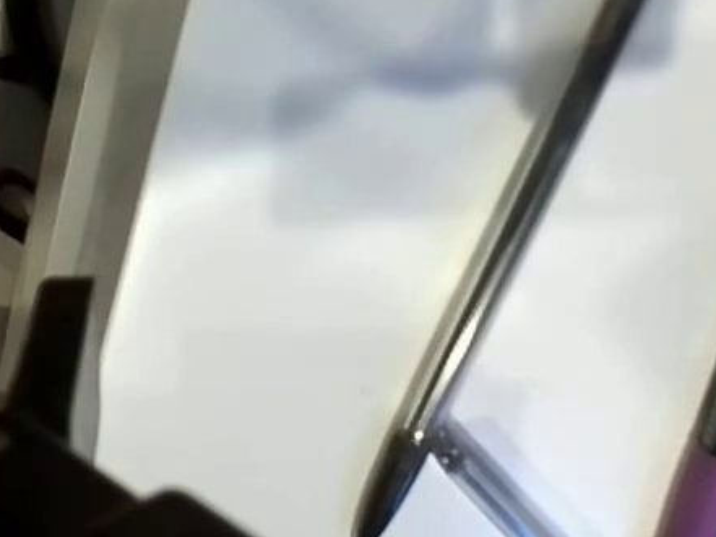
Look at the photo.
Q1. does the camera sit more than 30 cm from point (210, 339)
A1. no

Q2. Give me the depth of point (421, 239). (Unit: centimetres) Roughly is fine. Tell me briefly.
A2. It's about 24 cm away.

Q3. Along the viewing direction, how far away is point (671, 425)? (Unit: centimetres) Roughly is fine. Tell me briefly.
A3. I'd say 27 cm.

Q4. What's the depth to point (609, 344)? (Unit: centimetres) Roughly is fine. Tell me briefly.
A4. It's about 26 cm away.

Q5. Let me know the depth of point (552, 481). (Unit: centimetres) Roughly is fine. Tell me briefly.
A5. Somewhere near 27 cm.

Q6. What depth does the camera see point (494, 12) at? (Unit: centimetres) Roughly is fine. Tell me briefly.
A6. About 22 cm.

